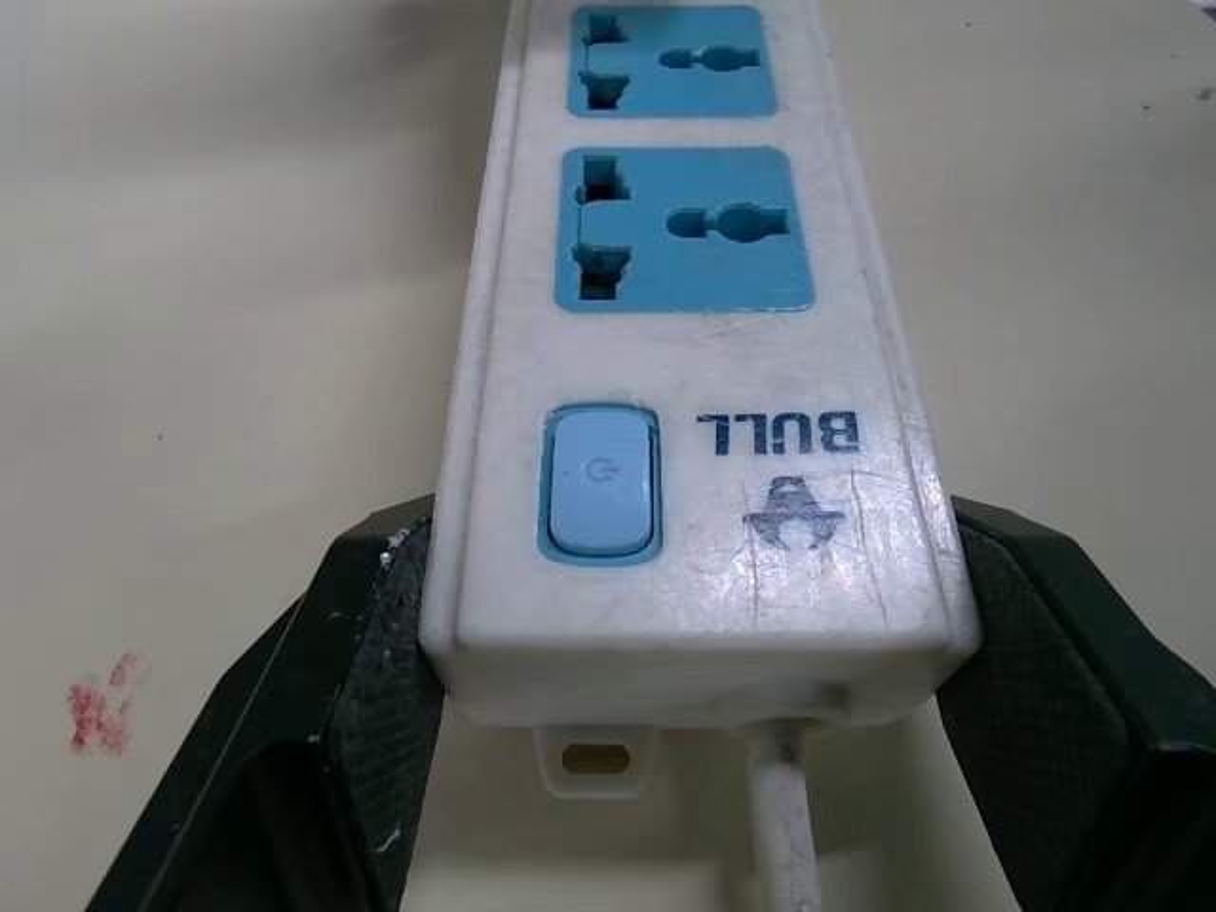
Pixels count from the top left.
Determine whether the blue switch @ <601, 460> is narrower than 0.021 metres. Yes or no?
yes
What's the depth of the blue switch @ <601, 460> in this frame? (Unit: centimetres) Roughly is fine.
roughly 8 centimetres
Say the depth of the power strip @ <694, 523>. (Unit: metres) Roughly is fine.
roughly 0.08 metres
